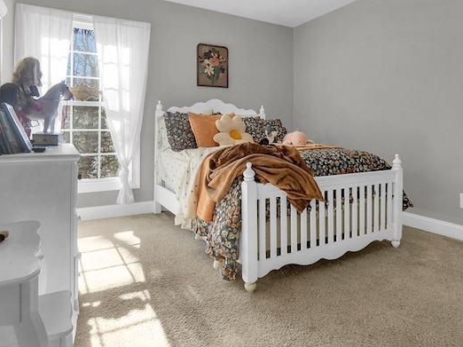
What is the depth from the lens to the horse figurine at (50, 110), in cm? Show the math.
Opposite edges: (68, 85), (42, 131)
Actual size across the view ~ 29.4 cm
Size in pixels = sqrt((68 - 42)**2 + (131 - 85)**2) = 53 px
Focal length ~ 330 px
Depth = focal length * actual size / size in pixels = 330 * 29.4 / 53 = 183.1 cm
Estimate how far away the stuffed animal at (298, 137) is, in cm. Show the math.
Opposite edges: (282, 142), (314, 142)
Actual size across the view ~ 31.4 cm
Size in pixels = 314 - 282 = 32 px
Depth = focal length * actual size / size in pixels = 330 * 31.4 / 32 = 323.8 cm
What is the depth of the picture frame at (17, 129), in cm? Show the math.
Opposite edges: (4, 102), (30, 152)
Actual size across the view ~ 22.6 cm
Size in pixels = sqrt((30 - 4)**2 + (152 - 102)**2) = 56 px
Depth = focal length * actual size / size in pixels = 330 * 22.6 / 56 = 133.2 cm
